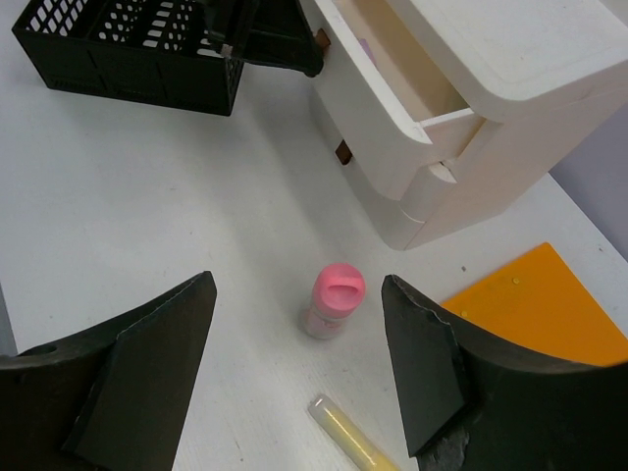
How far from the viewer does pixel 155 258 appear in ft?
1.437

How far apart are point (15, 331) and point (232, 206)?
0.853 feet

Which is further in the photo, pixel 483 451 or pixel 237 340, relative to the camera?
pixel 237 340

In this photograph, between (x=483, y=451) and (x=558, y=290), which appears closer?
(x=483, y=451)

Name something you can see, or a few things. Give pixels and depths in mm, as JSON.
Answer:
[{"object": "pale yellow tube", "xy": [348, 437], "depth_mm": 370}, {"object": "pink cap", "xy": [334, 299], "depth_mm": 314}]

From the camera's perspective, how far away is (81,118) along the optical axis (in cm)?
51.1

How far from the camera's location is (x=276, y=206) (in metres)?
0.486

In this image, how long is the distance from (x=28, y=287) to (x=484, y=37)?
49.8 centimetres

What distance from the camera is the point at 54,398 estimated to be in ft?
0.194

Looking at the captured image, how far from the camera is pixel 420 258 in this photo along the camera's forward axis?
47.8 cm

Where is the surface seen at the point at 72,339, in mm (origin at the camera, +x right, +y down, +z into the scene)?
(-54, 22, 85)

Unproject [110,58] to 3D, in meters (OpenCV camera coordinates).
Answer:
(-0.250, -0.224, 0.465)

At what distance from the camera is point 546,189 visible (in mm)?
549

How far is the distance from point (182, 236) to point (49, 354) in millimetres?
397

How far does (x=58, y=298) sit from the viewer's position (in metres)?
0.406

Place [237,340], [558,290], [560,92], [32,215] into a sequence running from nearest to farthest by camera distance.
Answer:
[560,92]
[237,340]
[32,215]
[558,290]

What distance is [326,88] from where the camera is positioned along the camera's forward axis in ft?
1.129

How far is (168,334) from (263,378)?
0.315 meters
